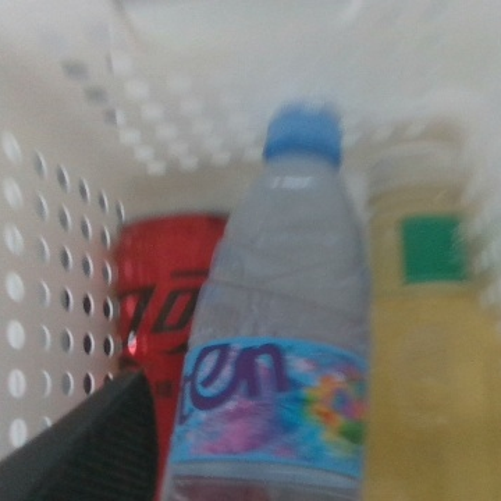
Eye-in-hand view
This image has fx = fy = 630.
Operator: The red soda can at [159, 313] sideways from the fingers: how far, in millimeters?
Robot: left: 78
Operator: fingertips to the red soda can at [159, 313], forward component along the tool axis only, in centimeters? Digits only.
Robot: 15.1
